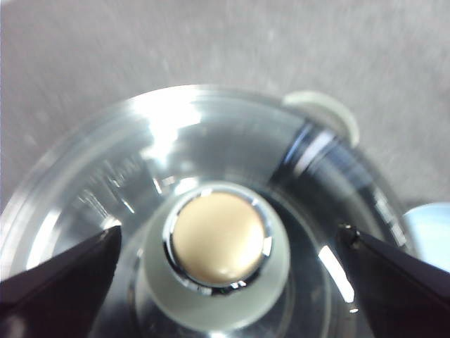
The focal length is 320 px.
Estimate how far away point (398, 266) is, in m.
0.094
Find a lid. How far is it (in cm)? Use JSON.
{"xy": [136, 168], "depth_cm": 22.7}
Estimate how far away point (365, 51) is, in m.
0.461
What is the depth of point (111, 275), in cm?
12.1
